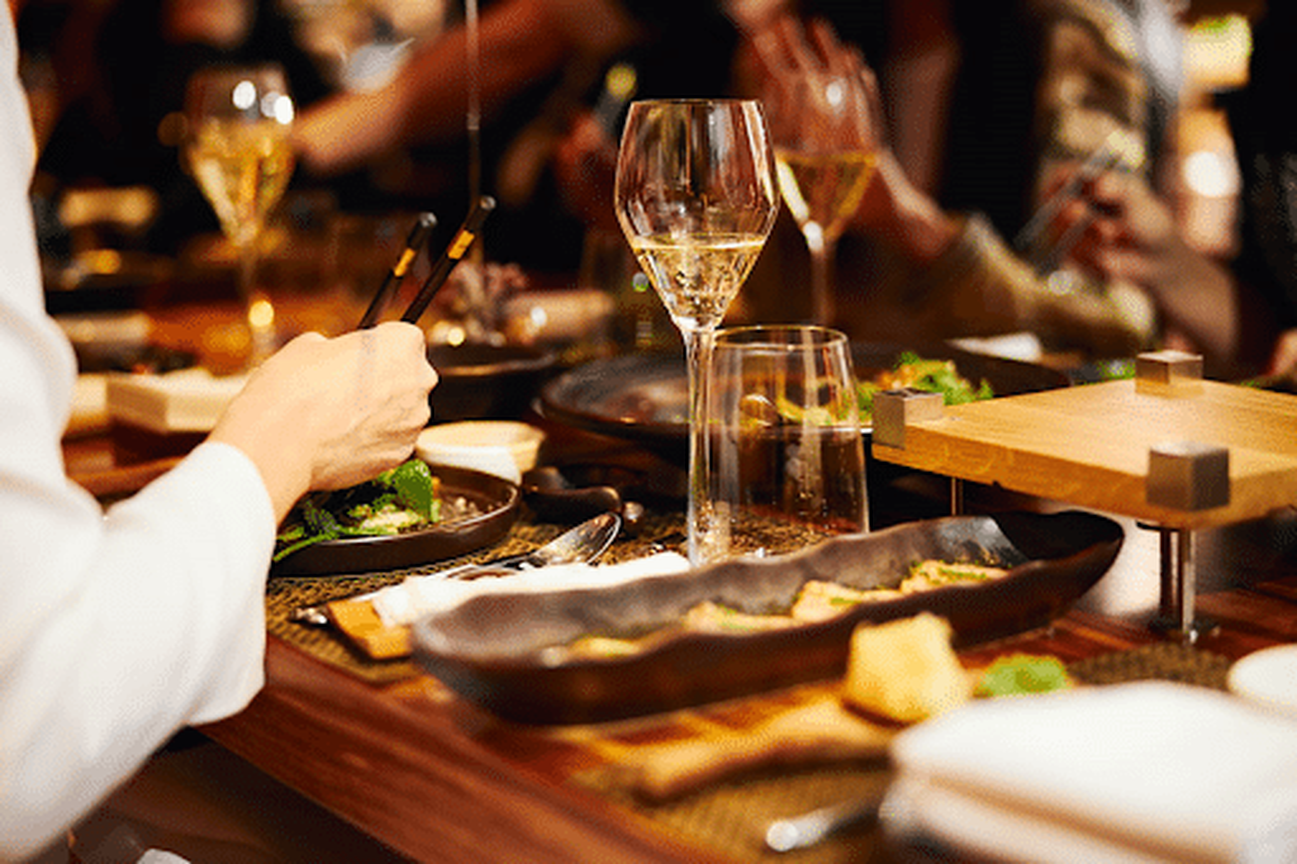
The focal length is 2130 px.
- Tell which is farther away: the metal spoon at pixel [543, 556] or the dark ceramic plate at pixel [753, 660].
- the metal spoon
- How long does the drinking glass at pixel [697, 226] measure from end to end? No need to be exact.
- 22 cm
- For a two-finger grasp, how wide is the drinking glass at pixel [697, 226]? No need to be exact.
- 7 cm
